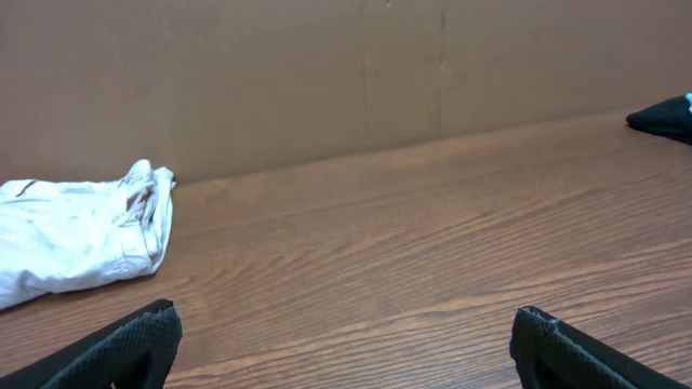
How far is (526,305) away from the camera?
1.018 feet

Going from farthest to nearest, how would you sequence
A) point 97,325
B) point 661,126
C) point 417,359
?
point 661,126
point 97,325
point 417,359

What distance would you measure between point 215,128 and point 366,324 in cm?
40.8

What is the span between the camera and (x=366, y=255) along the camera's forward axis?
0.388 m

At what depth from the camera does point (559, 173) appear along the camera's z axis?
0.514 m

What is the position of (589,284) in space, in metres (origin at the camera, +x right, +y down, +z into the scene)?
(0.226, 0.084, 0.324)

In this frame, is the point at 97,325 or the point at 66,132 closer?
the point at 97,325

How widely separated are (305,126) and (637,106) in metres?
0.722

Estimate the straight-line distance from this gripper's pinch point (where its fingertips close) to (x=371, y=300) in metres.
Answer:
0.245

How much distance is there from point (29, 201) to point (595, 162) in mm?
826

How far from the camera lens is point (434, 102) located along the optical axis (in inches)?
24.99

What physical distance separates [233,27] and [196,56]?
69 millimetres

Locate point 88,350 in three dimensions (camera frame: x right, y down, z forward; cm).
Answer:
(-4.8, 2.9, 6.4)

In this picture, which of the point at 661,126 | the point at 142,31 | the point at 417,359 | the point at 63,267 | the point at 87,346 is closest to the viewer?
the point at 87,346

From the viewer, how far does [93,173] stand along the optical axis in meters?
0.550

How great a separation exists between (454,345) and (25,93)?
624 mm

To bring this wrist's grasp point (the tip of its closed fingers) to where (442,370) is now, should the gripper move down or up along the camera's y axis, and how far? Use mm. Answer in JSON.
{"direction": "down", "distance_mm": 98}

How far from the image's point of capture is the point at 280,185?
553 mm

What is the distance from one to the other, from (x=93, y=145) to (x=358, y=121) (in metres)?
0.419

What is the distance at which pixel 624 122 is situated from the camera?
666 millimetres

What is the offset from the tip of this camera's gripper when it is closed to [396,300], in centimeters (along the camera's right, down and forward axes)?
(4.6, 6.5, 23.2)

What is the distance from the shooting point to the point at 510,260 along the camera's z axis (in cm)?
36.2

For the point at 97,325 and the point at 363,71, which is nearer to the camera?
the point at 97,325

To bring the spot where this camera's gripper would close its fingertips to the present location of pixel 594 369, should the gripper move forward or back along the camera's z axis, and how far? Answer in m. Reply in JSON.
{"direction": "back", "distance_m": 0.030}

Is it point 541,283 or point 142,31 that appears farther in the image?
point 142,31

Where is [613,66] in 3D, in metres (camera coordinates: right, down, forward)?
(0.536, -0.260, 0.700)

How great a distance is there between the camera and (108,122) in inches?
20.51
